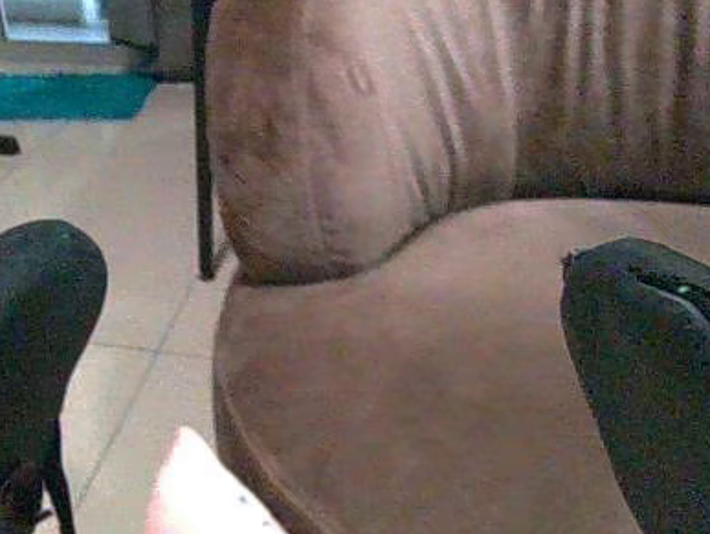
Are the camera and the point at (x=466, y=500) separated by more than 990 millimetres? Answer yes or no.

No

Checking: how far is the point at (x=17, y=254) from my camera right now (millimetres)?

Approx. 77 millimetres

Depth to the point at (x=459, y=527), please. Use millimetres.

Approx. 444 millimetres

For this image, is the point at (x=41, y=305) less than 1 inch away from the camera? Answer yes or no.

No

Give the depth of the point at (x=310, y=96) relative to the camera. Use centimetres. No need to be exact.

Approx. 57 centimetres

